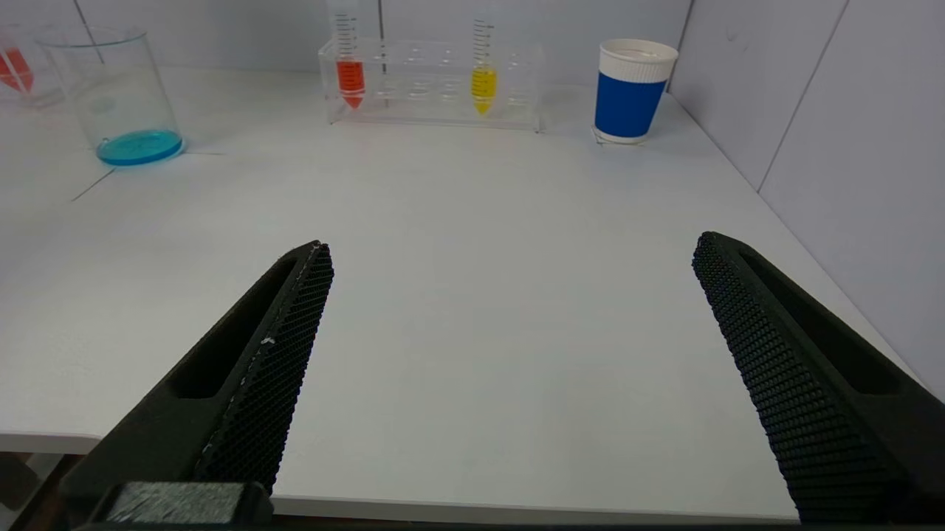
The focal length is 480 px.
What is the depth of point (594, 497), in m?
0.213
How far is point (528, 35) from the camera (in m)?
0.637
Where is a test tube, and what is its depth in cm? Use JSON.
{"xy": [349, 76], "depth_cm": 51.2}
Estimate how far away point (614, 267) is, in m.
0.347
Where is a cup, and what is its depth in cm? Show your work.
Location: (638, 61)
Edge pixels: (631, 143), (640, 39)
Span in pixels = √((640 - 631)² + (143 - 39)²) = 104 px
Actual span ≈ 10.8 cm
Depth = focal length · actual span / span in pixels = 480 · 10.8 / 104 = 49.8 cm
